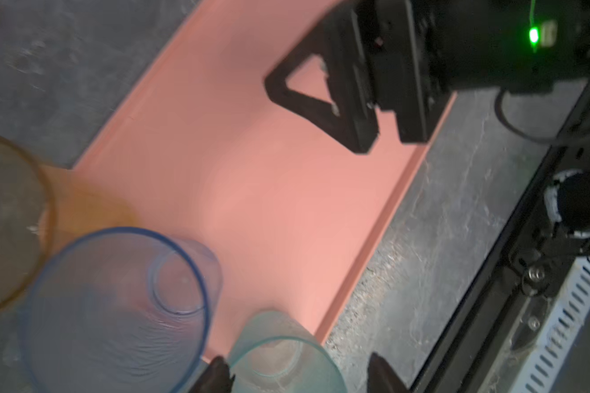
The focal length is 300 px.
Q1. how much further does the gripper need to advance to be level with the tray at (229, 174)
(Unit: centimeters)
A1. Approximately 21.2 cm

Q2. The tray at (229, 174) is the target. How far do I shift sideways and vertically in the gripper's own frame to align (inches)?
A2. Left by 2.6 in, then down by 1.0 in

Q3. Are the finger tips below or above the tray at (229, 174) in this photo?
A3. Below

